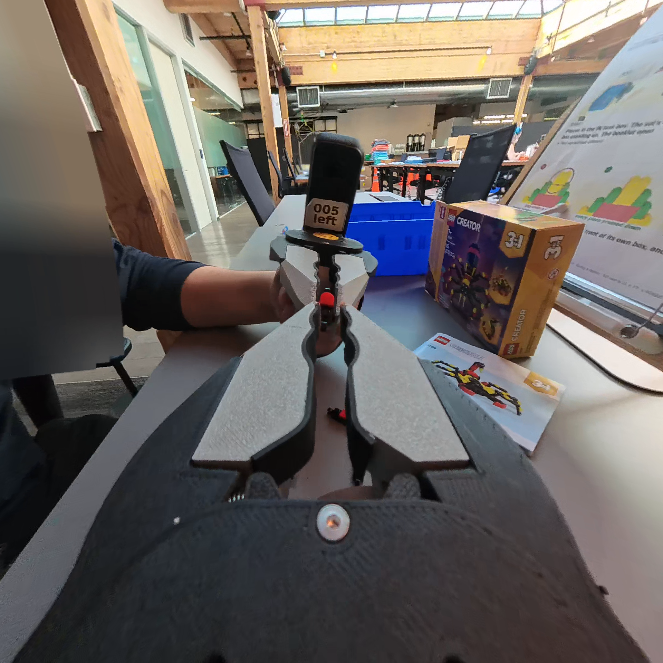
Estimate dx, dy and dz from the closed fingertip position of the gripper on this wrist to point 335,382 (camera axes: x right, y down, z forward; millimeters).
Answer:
(5, 67, 136)

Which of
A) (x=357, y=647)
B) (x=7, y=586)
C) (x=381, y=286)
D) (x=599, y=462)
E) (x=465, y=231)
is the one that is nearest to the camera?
(x=357, y=647)

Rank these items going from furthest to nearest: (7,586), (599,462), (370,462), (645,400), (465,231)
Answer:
1. (465,231)
2. (645,400)
3. (599,462)
4. (7,586)
5. (370,462)

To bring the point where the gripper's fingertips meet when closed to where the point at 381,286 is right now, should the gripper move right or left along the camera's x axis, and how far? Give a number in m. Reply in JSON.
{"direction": "right", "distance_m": 0.089}

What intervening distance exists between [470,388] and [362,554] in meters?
0.259

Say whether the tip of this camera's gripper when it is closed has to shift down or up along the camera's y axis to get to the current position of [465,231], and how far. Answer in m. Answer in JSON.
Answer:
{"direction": "up", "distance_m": 0.105}

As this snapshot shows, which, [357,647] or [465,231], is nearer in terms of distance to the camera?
[357,647]

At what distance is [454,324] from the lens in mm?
376

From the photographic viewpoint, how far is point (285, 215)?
46.83 inches

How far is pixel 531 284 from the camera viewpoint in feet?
0.859

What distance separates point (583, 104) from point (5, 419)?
2.448ft

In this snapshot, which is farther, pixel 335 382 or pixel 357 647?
pixel 335 382

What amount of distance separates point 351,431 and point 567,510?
200 mm

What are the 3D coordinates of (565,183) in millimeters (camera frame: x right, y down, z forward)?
(277, -176, 329)

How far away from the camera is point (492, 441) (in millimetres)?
68

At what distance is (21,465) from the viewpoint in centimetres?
30.0

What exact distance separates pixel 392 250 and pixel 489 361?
0.900ft

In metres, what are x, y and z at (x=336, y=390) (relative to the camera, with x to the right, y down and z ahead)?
(0.005, 0.059, 0.277)

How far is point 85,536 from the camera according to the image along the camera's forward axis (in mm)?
176

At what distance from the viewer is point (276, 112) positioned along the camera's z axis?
4.975 meters

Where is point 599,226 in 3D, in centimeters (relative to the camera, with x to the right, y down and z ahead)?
(27.0, -10.6, 28.1)

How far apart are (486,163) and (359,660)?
5.800ft

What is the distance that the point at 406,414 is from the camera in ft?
0.248

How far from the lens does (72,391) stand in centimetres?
135.5

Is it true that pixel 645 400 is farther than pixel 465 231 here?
No

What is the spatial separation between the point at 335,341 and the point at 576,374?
9.83 inches

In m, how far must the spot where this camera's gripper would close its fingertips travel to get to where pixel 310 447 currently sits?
0.088
